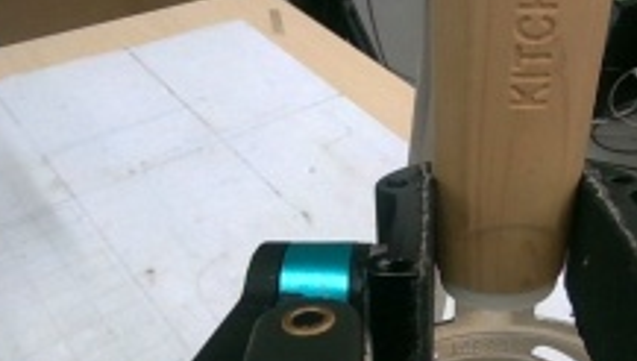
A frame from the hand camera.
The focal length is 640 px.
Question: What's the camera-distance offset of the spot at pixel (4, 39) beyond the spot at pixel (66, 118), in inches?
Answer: 51.8

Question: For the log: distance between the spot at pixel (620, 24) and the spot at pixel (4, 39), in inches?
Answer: 65.0

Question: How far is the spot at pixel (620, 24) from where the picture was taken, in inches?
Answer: 59.5

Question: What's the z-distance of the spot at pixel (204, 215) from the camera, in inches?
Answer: 20.1

